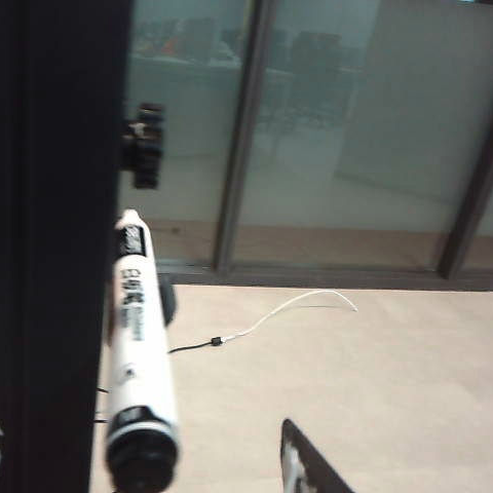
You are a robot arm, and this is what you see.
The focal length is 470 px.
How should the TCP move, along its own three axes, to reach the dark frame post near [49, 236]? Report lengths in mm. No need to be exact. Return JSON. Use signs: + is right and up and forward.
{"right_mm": -23, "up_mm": 26, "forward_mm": 32}
